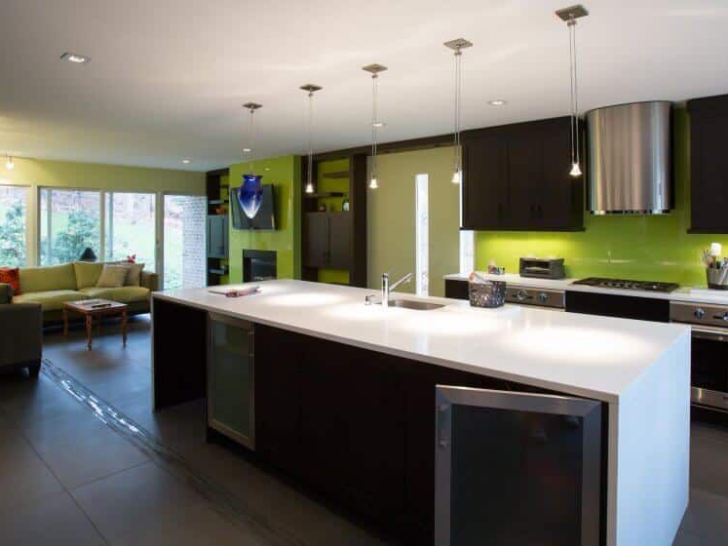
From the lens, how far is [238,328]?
3.14 m

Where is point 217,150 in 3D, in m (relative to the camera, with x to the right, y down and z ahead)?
(-1.99, -1.67, 7.05)

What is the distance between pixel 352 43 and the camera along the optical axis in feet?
9.72

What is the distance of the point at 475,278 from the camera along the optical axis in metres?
3.13

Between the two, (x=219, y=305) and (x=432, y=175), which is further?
(x=432, y=175)

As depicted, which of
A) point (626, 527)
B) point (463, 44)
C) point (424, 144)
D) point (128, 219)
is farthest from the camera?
point (128, 219)

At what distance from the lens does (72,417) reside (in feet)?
12.6

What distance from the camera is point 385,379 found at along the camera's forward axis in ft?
7.48

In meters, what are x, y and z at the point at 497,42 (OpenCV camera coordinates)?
(0.76, -1.30, 2.86)

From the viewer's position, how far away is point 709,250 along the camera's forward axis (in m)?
4.09

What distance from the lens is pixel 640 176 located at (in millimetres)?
4102

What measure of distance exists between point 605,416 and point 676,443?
943 mm

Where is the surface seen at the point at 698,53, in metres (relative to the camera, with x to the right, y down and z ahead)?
(1.98, -1.30, 2.94)

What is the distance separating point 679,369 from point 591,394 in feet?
3.00

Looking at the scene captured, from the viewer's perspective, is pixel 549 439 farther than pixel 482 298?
No

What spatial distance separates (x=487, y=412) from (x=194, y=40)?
257cm

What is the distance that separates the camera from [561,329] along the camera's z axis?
8.33ft

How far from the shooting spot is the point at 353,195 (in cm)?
681

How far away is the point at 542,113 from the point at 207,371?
3567 millimetres

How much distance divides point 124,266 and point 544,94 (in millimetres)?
6538

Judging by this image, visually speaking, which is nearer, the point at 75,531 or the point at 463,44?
the point at 75,531

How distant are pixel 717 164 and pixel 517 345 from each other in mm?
2897

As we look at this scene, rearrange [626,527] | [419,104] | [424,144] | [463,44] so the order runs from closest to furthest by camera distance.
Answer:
1. [626,527]
2. [463,44]
3. [419,104]
4. [424,144]
